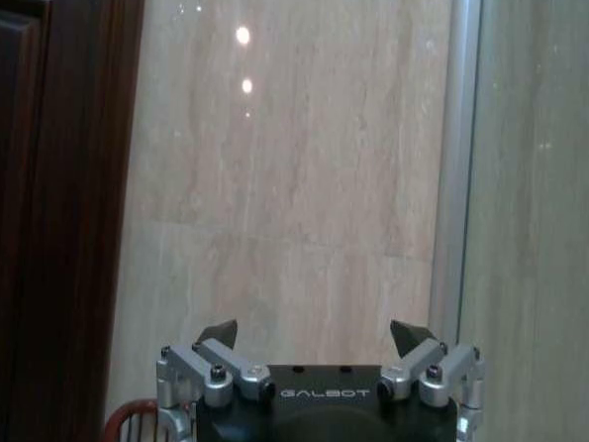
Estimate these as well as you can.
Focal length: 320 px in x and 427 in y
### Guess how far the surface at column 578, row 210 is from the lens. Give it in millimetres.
approx. 556 millimetres

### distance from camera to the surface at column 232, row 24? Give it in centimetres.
approx. 51 centimetres

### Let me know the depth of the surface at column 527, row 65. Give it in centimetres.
approx. 54 centimetres

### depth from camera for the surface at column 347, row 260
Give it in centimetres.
approx. 52 centimetres

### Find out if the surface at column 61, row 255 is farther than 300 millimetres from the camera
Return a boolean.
true

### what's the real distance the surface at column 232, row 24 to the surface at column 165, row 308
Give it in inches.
approx. 14 inches

